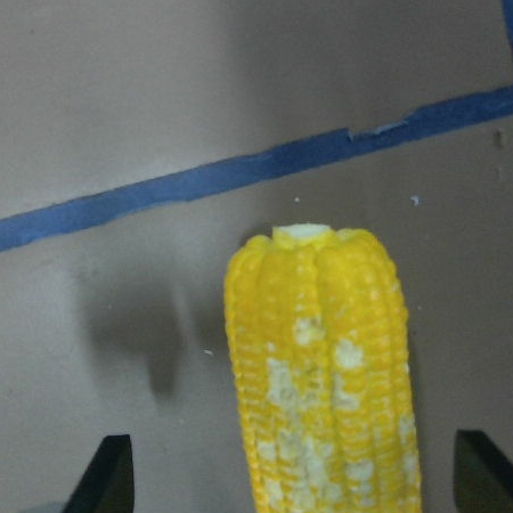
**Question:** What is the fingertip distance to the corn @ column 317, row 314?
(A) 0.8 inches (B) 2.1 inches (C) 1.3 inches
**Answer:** (B) 2.1 inches

